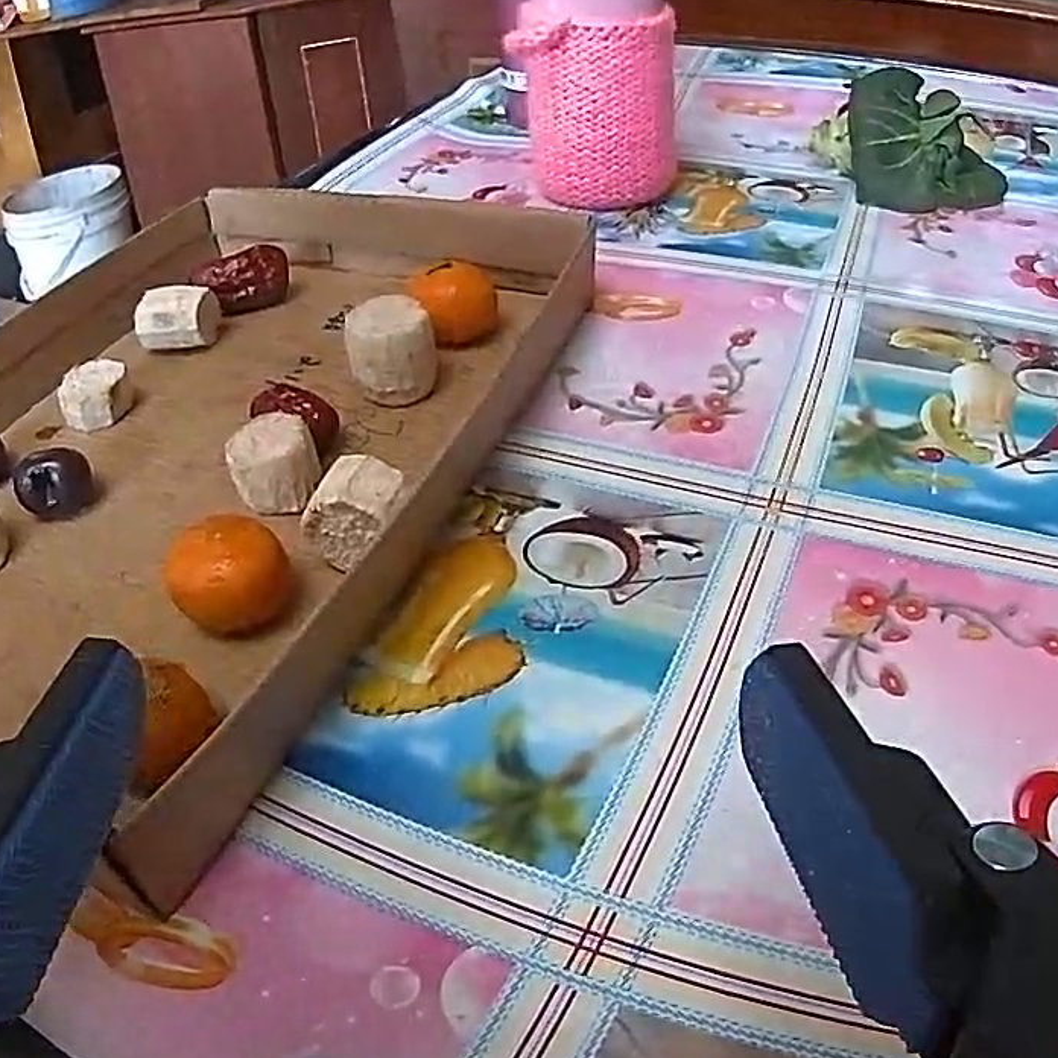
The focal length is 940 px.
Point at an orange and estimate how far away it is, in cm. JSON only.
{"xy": [228, 575], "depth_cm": 23.7}
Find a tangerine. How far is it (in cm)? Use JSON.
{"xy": [178, 713], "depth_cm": 20.1}
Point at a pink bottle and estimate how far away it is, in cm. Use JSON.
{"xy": [592, 40], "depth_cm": 41.8}
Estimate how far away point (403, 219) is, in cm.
41.1
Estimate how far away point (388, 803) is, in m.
0.200
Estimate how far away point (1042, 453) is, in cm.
27.1
